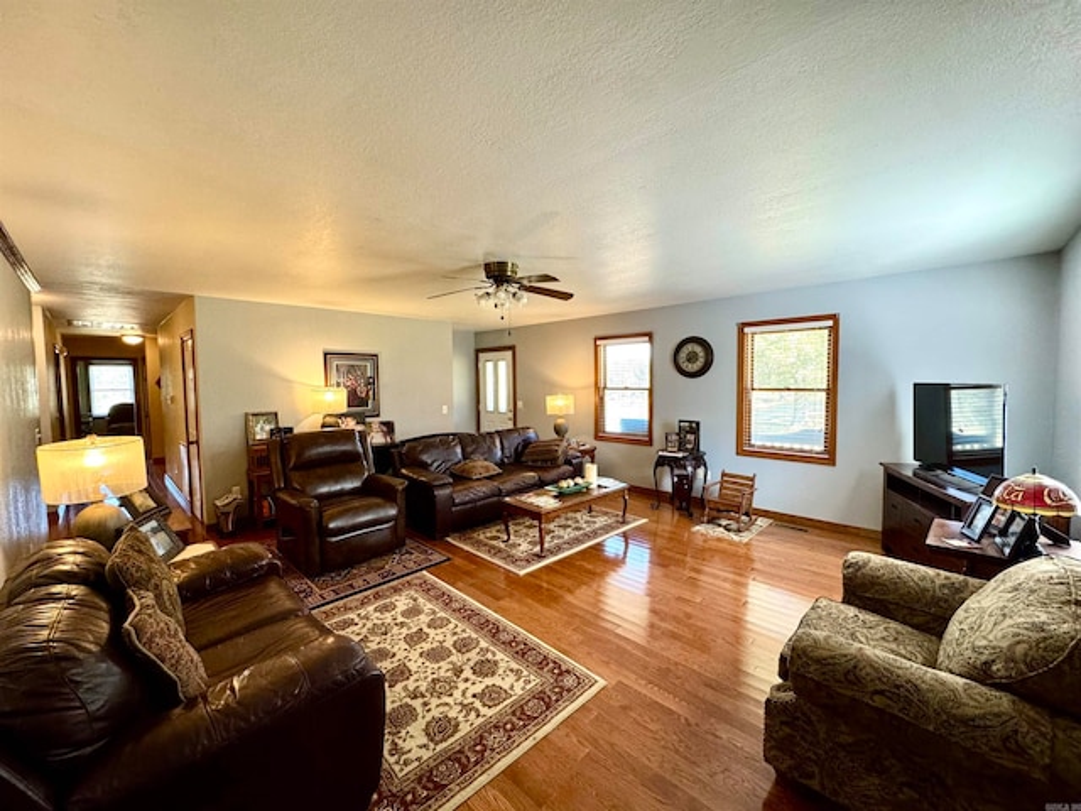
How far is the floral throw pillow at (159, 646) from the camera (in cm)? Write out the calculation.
Edge pixels: (126, 598), (207, 689)
Actual size ≈ 35.1 cm
Size in pixels = √((207 − 126)² + (689 − 598)²) = 122 px
Focal length ≈ 430 px
Depth = focal length × actual size ÷ size in pixels = 430 × 35.1 ÷ 122 = 123.7 cm
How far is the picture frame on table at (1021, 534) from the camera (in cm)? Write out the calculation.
Edge pixels: (1015, 512), (1015, 563)
Actual size ≈ 23.2 cm
Size in pixels = 563 − 512 = 51 px
Depth = focal length × actual size ÷ size in pixels = 430 × 23.2 ÷ 51 = 195.6 cm
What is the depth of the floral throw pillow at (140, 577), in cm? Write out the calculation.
Edge pixels: (116, 542), (183, 631)
Actual size ≈ 42.2 cm
Size in pixels = √((183 − 116)² + (631 − 542)²) = 111 px
Depth = focal length × actual size ÷ size in pixels = 430 × 42.2 ÷ 111 = 163.5 cm
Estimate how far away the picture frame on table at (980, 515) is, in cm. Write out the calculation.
Edge pixels: (989, 497), (968, 539)
Actual size ≈ 23.5 cm
Size in pixels = √((989 − 968)² + (539 − 497)²) = 47 px
Depth = focal length × actual size ÷ size in pixels = 430 × 23.5 ÷ 47 = 215.0 cm
